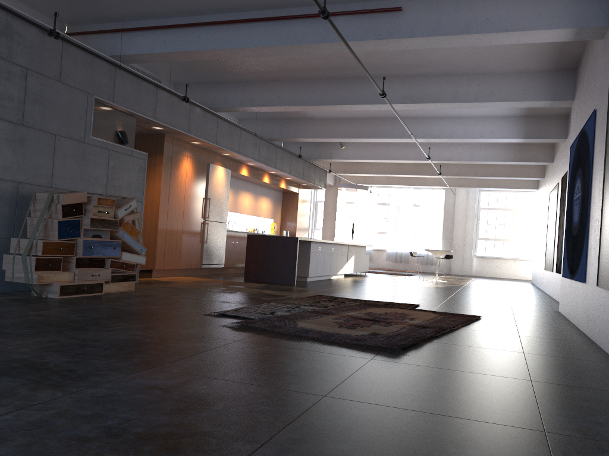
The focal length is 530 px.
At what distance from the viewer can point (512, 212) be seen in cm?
2261

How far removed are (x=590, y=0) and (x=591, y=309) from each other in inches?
136

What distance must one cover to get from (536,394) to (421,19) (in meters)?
4.95

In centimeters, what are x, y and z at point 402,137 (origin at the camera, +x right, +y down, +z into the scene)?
(178, -240, 1236)

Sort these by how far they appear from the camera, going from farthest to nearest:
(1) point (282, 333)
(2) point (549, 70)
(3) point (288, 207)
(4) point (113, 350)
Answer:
1. (3) point (288, 207)
2. (2) point (549, 70)
3. (1) point (282, 333)
4. (4) point (113, 350)

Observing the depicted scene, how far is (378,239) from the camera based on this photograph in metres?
24.2

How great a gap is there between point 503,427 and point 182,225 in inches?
355

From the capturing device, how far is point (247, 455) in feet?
6.50

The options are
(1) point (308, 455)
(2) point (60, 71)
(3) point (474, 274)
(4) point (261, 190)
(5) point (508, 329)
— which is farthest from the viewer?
(3) point (474, 274)

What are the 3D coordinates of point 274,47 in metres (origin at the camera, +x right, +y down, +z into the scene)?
(-0.72, -2.62, 7.18)

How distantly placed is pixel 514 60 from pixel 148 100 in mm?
5913

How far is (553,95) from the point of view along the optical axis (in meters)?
8.69

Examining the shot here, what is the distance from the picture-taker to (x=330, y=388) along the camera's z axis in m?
2.99

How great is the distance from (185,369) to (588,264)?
4.99 metres

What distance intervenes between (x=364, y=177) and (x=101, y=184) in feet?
48.4

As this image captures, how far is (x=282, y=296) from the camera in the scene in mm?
8050

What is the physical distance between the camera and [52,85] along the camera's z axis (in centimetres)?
678

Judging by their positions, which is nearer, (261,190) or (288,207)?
(261,190)

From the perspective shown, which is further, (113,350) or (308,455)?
(113,350)

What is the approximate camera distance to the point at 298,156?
1478cm

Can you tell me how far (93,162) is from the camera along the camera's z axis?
7547 millimetres

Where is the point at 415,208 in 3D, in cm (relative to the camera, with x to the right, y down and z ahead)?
(399, -142, 2373)
